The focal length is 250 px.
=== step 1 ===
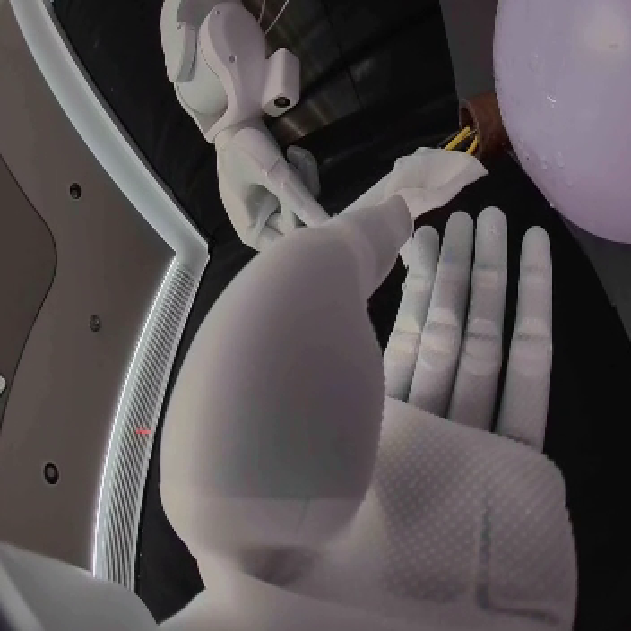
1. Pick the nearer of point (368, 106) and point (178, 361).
point (368, 106)
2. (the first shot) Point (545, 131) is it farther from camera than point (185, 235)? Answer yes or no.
no
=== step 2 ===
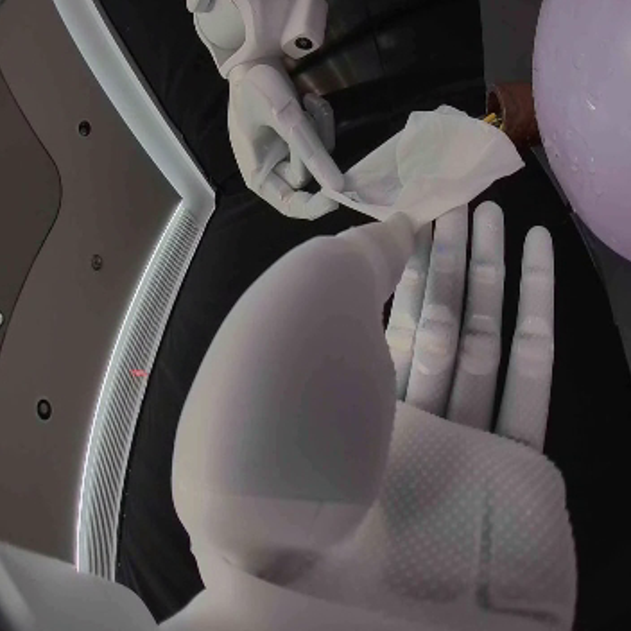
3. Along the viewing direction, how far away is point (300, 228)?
0.97 metres
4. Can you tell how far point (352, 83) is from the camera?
0.95 metres
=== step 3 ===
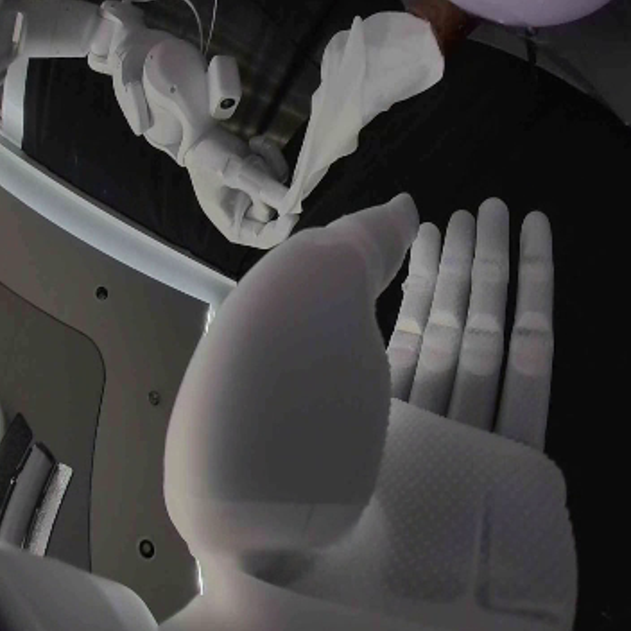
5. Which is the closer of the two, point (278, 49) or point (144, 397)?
point (278, 49)
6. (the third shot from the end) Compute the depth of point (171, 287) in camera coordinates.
1.39 metres
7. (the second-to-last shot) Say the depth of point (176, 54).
0.89 metres
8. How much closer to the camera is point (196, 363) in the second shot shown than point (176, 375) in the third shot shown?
0.26 metres
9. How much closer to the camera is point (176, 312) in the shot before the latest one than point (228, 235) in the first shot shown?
0.21 metres
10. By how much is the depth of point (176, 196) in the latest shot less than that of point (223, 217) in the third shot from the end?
0.22 metres
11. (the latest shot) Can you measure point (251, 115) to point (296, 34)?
0.40 metres
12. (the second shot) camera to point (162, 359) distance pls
1.21 metres
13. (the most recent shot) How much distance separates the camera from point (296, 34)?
0.80 metres
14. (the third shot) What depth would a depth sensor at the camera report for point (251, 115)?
1.07 metres
